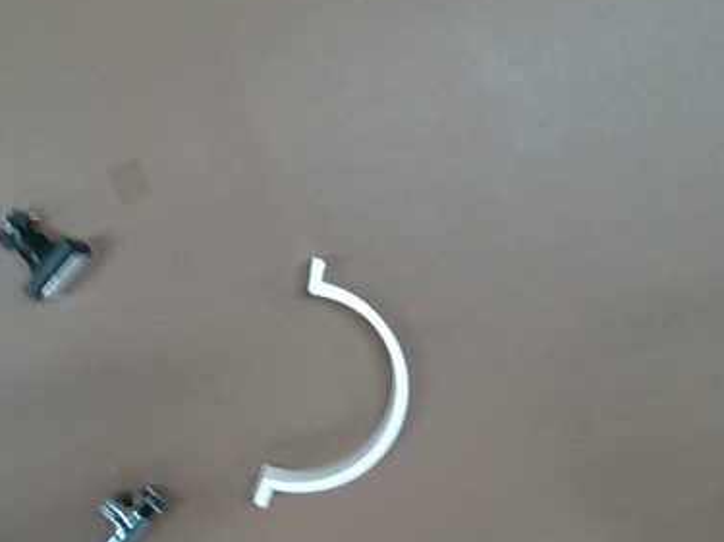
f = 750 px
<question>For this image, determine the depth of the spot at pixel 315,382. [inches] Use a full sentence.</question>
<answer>Measured from the camera, the spot at pixel 315,382 is 22.4 in away.</answer>
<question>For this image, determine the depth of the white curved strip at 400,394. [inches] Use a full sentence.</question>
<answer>Measured from the camera, the white curved strip at 400,394 is 22.1 in away.</answer>
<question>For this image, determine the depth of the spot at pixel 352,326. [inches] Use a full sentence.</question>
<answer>Measured from the camera, the spot at pixel 352,326 is 22.4 in away.</answer>
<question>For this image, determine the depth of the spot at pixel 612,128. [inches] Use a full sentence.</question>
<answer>Measured from the camera, the spot at pixel 612,128 is 22.8 in away.</answer>
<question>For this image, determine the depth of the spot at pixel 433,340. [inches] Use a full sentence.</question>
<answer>Measured from the camera, the spot at pixel 433,340 is 22.7 in away.</answer>
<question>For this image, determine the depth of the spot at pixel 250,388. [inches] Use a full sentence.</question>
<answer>Measured from the camera, the spot at pixel 250,388 is 22.2 in away.</answer>
